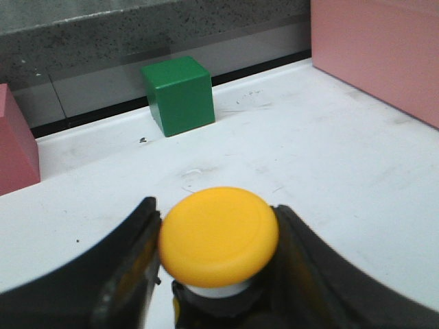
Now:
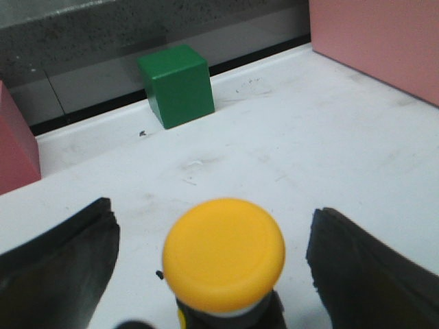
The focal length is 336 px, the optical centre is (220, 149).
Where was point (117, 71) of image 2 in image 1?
[121, 78]
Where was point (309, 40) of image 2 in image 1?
[310, 56]
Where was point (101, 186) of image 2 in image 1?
[100, 191]
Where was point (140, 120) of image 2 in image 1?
[141, 126]
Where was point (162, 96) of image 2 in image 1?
[165, 105]
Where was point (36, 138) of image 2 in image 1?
[36, 141]
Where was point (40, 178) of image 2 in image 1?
[39, 180]
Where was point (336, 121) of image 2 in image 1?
[333, 136]
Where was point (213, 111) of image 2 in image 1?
[213, 121]
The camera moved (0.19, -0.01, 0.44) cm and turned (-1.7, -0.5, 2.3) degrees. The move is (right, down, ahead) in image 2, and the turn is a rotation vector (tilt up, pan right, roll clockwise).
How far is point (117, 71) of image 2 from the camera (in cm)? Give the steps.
Match in image 1: (121, 78)
Lens distortion: small
Corrected for the turn = (121, 78) rotated by (1.7, 0.5, -2.3) degrees = (121, 72)
Shift in x = 121 − 117 = 4 px, too small to triangulate
Depth by eye ≈ 31.6 cm
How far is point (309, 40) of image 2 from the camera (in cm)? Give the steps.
Match in image 1: (310, 56)
Lens distortion: small
Corrected for the turn = (310, 56) rotated by (1.7, 0.5, -2.3) degrees = (310, 41)
Shift in x = 310 − 309 = 1 px, too small to triangulate
Depth by eye ≈ 40.2 cm
